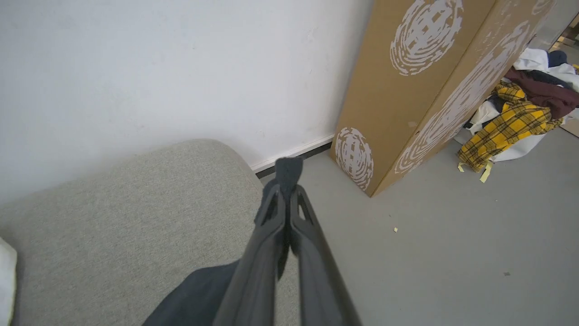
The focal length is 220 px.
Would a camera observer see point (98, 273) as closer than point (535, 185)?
Yes

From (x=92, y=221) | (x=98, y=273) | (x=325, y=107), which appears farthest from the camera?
(x=325, y=107)

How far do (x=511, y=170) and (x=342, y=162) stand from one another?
0.744m

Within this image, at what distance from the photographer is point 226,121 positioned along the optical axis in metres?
0.598

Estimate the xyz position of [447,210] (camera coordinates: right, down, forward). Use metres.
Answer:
(0.565, 0.174, 0.775)

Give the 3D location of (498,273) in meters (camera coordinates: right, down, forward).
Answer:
(0.637, 0.339, 0.640)

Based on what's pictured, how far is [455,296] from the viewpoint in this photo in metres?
0.595

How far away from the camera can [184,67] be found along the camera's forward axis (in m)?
0.450

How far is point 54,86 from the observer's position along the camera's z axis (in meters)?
0.354

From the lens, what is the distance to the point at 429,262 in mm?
655

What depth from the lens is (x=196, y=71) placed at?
469 millimetres

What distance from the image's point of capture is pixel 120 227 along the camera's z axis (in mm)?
315

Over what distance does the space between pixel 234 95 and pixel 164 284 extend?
0.428m

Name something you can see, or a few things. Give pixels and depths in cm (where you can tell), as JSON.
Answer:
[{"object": "grey floor", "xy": [453, 236], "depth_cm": 71.3}, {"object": "tall cardboard box", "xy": [407, 91], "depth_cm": 53.6}, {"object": "black sleeve", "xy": [199, 290]}]

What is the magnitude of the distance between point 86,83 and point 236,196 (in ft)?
1.081

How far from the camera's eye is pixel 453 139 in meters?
1.006

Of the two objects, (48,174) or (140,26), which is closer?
(140,26)

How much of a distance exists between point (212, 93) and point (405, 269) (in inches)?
28.01
